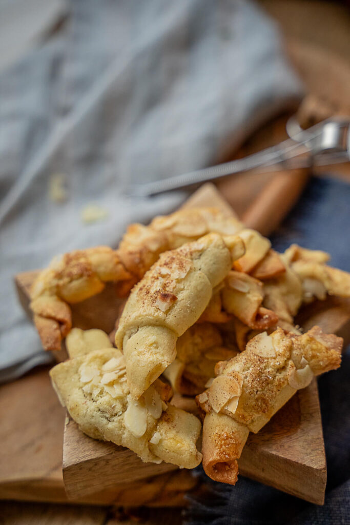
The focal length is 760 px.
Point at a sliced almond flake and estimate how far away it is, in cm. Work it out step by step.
Location: (135, 418)
Edge pixels: (129, 396), (138, 437)
Span in pixels = √((138 - 129)² + (437 - 396)²) = 42 px
True span ≈ 1.6 cm
Distance from the camera = focal length × true span / span in pixels = 760 × 1.6 / 42 = 29.0 cm
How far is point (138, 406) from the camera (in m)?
0.29
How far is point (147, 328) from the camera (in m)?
0.29
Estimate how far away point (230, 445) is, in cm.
28.5
